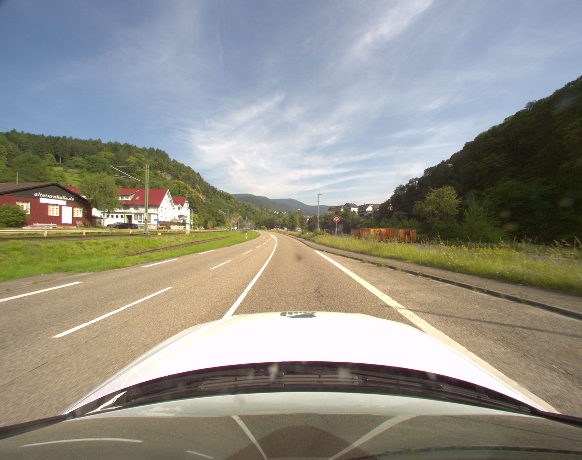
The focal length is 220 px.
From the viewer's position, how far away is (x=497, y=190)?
72308mm

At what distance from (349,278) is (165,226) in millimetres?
62037

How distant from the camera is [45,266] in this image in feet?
34.1

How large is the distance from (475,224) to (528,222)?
2375 inches

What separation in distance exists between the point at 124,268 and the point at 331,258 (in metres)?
10.2

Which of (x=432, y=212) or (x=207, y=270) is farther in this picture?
(x=432, y=212)

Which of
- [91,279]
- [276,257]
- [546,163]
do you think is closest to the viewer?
[91,279]

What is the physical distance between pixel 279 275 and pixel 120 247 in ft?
52.9

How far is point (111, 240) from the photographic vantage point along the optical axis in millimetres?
18537

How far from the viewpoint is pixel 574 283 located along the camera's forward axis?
4749 mm

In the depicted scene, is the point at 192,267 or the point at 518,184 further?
the point at 518,184

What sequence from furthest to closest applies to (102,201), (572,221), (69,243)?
(572,221), (102,201), (69,243)

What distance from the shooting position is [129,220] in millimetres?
57797

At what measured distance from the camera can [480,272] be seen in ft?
21.9

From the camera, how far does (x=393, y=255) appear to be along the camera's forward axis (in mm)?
10774

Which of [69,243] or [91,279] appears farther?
[69,243]

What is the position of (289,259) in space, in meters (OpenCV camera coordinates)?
(-0.34, 1.72, 12.19)

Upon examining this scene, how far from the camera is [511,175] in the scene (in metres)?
79.2

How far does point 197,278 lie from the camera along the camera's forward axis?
7700 millimetres

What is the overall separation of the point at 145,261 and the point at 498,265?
49.7ft

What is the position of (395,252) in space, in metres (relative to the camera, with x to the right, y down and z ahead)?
(5.04, 1.19, 10.97)

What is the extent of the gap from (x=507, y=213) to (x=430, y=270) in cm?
10026

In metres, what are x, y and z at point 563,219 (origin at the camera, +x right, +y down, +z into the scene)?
(69.06, -2.40, 56.13)
